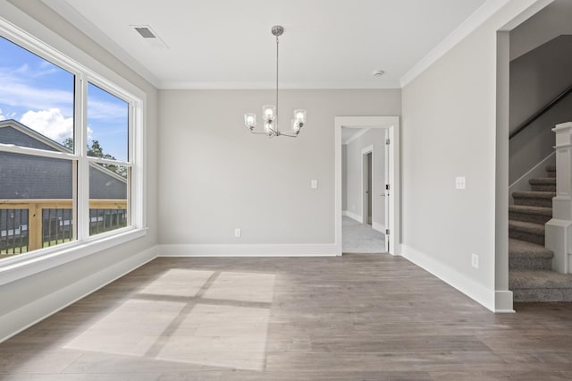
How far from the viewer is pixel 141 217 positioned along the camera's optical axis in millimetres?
3902

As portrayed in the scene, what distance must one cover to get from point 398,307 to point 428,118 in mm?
2401

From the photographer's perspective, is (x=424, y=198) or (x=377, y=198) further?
(x=377, y=198)

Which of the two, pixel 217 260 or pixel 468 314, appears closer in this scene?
pixel 468 314

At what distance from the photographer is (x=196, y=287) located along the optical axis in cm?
302

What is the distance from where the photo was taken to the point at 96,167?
3.10 meters

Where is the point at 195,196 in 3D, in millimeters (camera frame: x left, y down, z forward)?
(1416, 91, 4355)

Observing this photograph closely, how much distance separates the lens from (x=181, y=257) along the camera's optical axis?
4293mm

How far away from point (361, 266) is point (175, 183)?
3.03 m

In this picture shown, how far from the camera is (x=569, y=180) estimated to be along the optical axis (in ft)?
8.82

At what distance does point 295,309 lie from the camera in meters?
2.49

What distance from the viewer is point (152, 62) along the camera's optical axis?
3645 millimetres

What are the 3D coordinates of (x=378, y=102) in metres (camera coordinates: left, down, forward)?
(-1.46, -1.39, 4.40)

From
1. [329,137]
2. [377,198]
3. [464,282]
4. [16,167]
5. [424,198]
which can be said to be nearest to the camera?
[16,167]

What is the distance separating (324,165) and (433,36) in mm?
2122

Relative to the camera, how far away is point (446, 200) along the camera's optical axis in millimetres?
3205

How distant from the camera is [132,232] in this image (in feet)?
11.9

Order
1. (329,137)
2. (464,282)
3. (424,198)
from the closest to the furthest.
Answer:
(464,282), (424,198), (329,137)

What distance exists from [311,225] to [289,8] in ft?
9.56

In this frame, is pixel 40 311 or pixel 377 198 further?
pixel 377 198

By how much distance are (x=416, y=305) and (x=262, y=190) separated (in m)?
2.62

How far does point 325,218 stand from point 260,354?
2757 mm

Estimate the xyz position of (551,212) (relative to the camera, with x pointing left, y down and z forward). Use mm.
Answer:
(-2888, 238, 3031)
